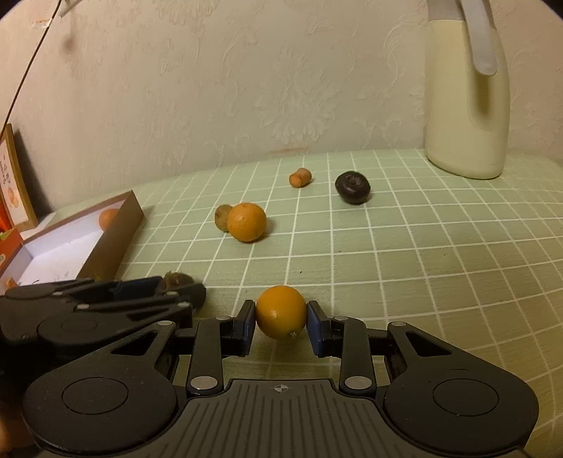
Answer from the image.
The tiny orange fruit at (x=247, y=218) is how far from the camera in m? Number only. 0.246
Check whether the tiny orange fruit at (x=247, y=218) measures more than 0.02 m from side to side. Yep.
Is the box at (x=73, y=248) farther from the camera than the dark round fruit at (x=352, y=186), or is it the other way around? box
